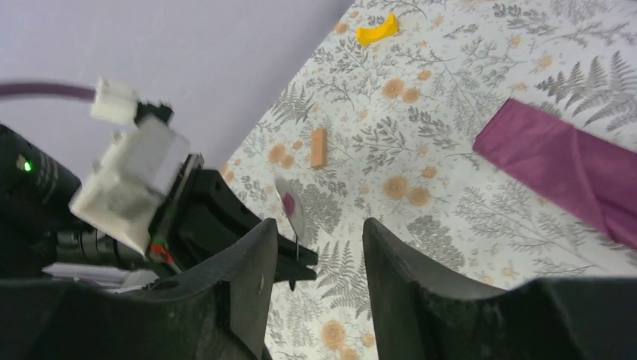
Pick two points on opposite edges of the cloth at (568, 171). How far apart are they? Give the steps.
Real size ~ 8.7 cm
Edges: (551, 201), (591, 135)
Size in the image = sqrt((591 - 551)**2 + (201 - 135)**2) = 77 px
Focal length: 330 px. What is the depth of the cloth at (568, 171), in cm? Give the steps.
Depth = focal length * real size / size in the image = 330 * 8.7 / 77 = 37.3 cm
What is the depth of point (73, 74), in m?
0.55
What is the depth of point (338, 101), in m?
0.62
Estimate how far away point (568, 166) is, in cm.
35.9
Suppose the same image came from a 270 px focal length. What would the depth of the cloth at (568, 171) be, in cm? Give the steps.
Depth = focal length * real size / size in the image = 270 * 8.7 / 77 = 30.5 cm
